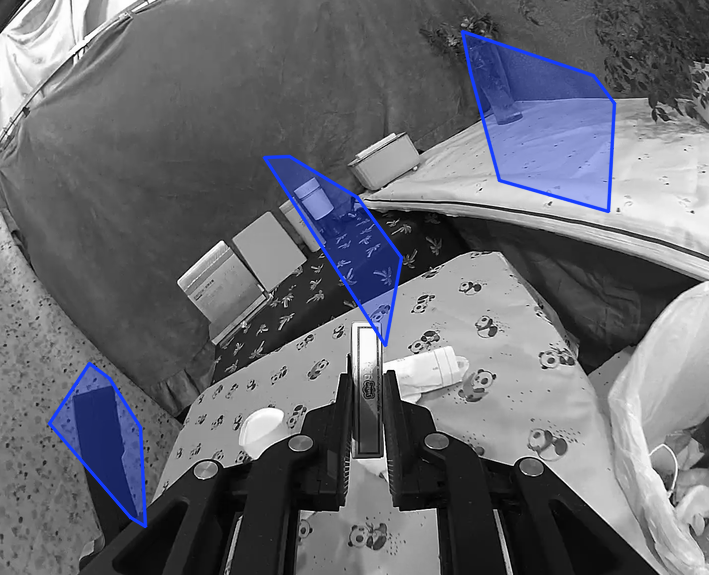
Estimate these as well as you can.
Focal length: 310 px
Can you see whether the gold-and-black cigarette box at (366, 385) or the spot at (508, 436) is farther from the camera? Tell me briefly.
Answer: It's the spot at (508, 436).
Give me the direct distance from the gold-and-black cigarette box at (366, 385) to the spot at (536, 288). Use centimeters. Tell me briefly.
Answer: Roughly 69.1 centimetres in a straight line.
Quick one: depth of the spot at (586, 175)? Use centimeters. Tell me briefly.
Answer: About 32.8 centimetres from the camera.
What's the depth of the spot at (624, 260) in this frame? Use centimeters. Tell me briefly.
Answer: Roughly 36.5 centimetres from the viewpoint.
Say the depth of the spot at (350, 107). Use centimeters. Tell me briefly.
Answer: I'd estimate 88.9 centimetres.
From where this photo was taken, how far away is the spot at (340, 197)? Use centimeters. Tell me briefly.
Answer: It's roughly 100.7 centimetres from the lens.
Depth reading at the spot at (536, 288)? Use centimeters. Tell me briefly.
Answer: Close to 64.9 centimetres.
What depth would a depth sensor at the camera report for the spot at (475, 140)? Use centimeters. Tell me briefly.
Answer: Its depth is about 79.5 centimetres.
